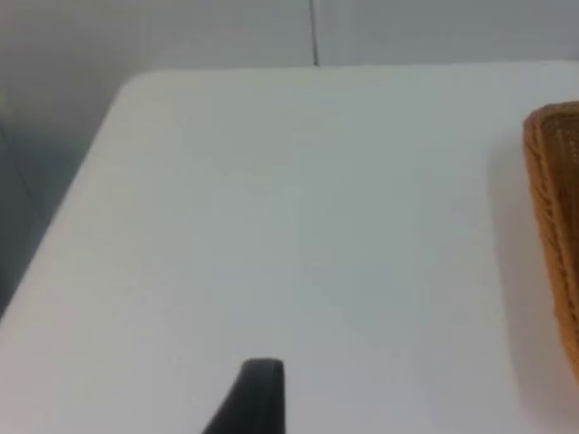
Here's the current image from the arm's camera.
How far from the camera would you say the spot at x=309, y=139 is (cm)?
73.0

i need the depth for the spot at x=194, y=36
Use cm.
81.4

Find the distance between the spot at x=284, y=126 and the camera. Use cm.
75.1

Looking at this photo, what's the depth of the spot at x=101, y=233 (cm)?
66.0

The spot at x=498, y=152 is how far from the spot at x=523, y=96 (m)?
0.094

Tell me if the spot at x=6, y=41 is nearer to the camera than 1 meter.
yes

